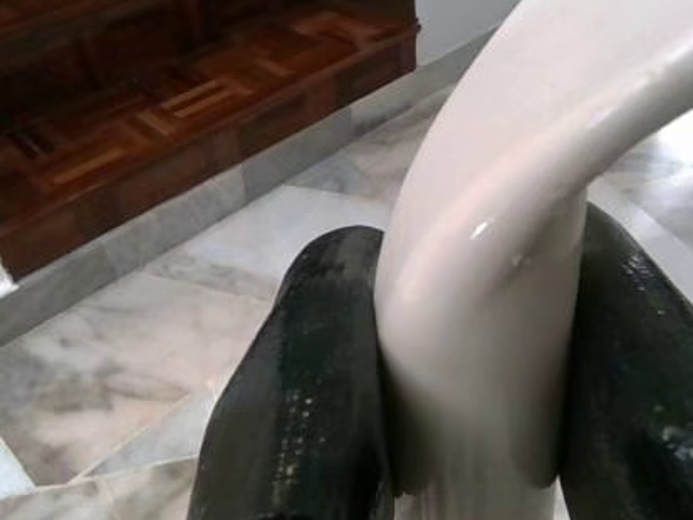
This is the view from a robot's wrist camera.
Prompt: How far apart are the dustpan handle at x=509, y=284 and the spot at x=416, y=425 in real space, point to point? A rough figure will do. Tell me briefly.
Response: About 2 cm, straight-line.

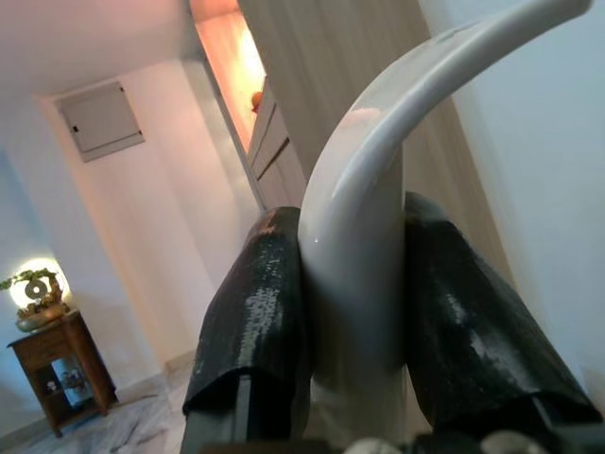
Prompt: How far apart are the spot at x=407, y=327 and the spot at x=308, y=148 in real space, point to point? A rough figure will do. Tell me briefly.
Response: About 87 cm, straight-line.

